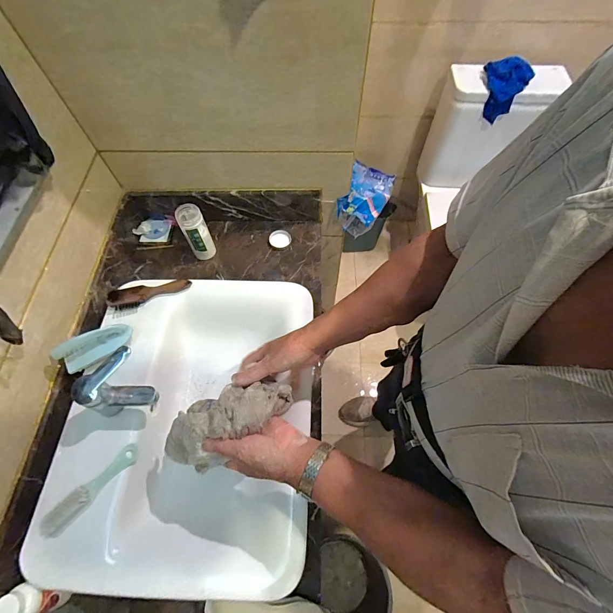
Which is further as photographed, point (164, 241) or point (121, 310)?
point (164, 241)

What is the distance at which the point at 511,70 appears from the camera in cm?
101.2

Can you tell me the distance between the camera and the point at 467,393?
29.0 cm

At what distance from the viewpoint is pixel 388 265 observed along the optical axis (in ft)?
1.562

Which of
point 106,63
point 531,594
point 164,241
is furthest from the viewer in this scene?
point 164,241

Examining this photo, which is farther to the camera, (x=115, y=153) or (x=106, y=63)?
(x=115, y=153)

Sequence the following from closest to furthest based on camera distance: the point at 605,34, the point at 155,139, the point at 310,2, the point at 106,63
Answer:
the point at 310,2
the point at 106,63
the point at 155,139
the point at 605,34

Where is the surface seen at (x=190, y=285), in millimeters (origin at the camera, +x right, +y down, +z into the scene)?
(-250, -46, 707)

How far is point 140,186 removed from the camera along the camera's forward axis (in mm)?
825

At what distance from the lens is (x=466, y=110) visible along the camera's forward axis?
42.85 inches

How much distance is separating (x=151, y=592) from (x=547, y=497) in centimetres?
55.2

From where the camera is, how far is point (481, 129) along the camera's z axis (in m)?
1.113

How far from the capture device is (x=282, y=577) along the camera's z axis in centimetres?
48.5

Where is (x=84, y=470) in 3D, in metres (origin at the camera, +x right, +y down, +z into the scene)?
(-0.372, 0.276, 0.552)

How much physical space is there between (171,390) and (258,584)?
1.280 ft

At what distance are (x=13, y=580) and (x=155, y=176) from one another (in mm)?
813

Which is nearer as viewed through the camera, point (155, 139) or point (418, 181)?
point (155, 139)

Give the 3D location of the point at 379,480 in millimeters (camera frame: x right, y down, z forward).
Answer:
(86, 204, 386)

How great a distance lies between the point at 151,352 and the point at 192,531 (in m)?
0.335

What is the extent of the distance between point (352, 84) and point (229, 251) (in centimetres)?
47.3

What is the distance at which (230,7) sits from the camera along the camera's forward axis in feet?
1.719

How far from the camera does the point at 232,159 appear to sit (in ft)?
2.503

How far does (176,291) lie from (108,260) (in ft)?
0.701
